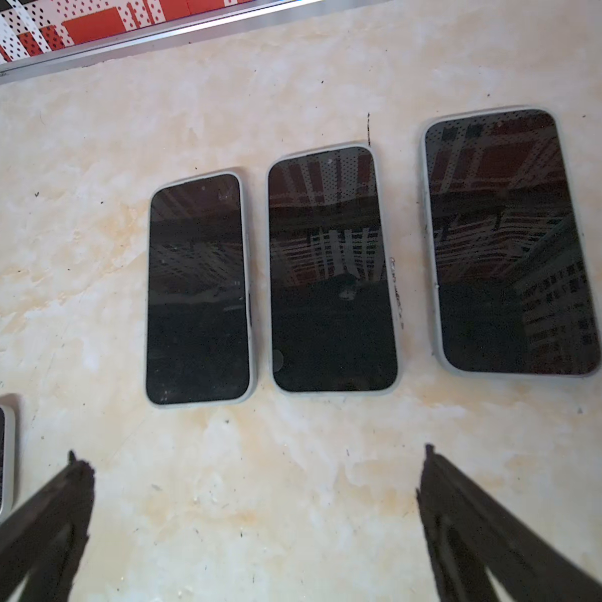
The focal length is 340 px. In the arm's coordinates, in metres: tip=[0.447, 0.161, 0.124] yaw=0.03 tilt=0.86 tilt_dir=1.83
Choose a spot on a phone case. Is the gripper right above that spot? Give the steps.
Phone case: at (224, 172)
Going straight down, the gripper lands at: (300, 457)
Gap right in the picture ≈ -0.045 m
Gap up in the picture ≈ 0.185 m
Picture right, in the arm's axes = (cos(yaw), sin(yaw)) = (cos(0.03), sin(0.03)) = (1.000, 0.030)
Picture up, in the arm's axes = (-sin(yaw), cos(yaw)) = (-0.030, 1.000)
Move = gap right × picture right + gap up × picture up = -0.045 × (1.000, 0.030) + 0.185 × (-0.030, 1.000) = (-0.051, 0.184) m
Goal = tip + move = (0.447, 0.161) + (-0.051, 0.184) = (0.396, 0.345) m
Distance to move = √((-0.051)² + 0.184²) = 0.191 m
Lined up (within 0.02 m)? 0.191 ≥ 0.02, so no
